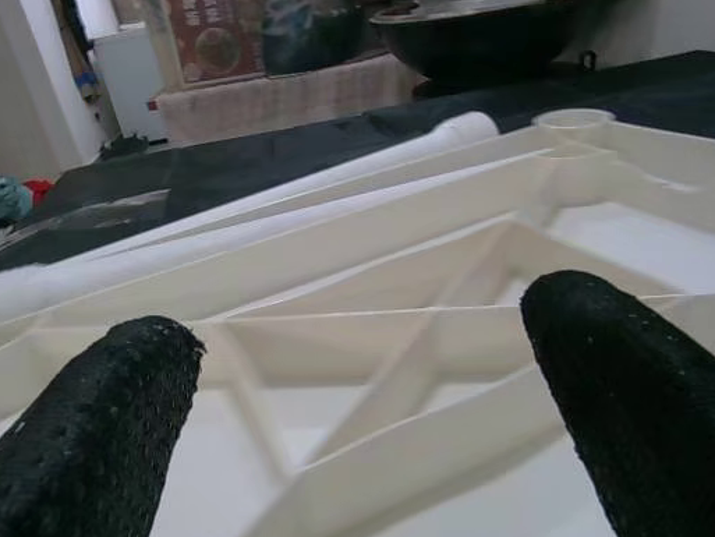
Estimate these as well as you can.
- Guess how far point [286, 96] is from the lens.
- 41.2 in
- Which is closer to the camera if you compare point [601, 490] and point [505, 212]?
- point [601, 490]
- Work out whether point [109, 204] or point [212, 84] is the more distant one.
- point [212, 84]
- When you look at this picture and think about how far things are from the camera, which would you say is nearer, point [181, 24] or point [475, 500]?
- point [475, 500]
- Work out how far point [109, 204] is from point [601, 490].
- 20.5 in
